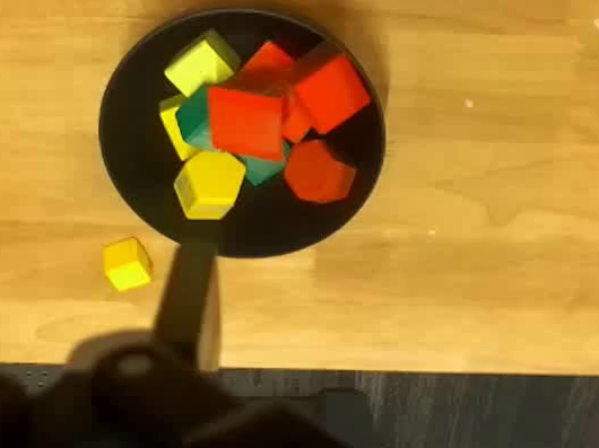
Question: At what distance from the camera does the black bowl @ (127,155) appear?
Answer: ~52 centimetres

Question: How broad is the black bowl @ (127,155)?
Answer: ~18 centimetres

